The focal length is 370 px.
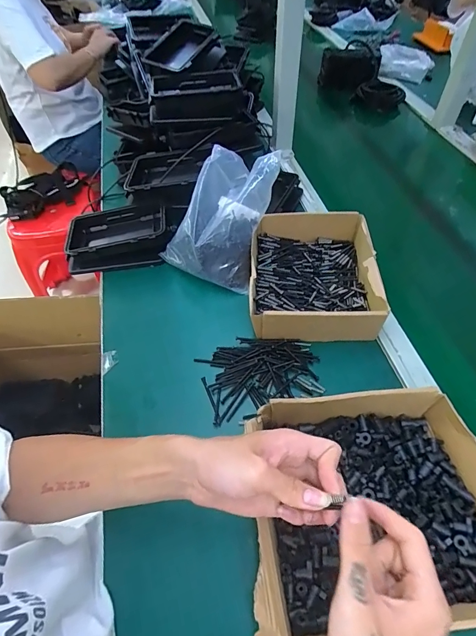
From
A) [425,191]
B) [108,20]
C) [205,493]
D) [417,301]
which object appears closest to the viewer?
[205,493]

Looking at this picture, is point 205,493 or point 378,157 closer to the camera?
point 205,493

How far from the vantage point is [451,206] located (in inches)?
38.30

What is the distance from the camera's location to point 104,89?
1.074m

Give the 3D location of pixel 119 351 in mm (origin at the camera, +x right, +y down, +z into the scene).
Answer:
(-174, 49, 541)

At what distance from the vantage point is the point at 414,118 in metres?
0.941

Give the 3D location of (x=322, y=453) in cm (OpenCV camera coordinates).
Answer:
(7.0, 11.1, 30.4)

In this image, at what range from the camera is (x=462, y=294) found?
1.096m

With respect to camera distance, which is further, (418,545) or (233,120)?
(233,120)

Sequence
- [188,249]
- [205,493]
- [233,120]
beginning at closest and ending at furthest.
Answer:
[205,493], [188,249], [233,120]

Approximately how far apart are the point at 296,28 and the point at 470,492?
0.751 metres

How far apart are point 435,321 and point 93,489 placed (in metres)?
1.157

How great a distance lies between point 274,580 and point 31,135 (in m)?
1.533

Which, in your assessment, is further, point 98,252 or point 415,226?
point 415,226

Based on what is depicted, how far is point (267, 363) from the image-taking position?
1.662 ft

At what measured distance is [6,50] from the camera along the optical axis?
1.230 metres

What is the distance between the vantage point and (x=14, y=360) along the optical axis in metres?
1.143

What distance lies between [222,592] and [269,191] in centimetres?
52.7

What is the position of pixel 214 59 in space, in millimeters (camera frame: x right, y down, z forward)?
(-53, -569, 785)

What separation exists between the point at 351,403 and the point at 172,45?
0.772 meters

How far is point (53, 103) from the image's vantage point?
1.246m

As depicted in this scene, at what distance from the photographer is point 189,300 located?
0.594 meters

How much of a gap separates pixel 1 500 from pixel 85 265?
381 millimetres
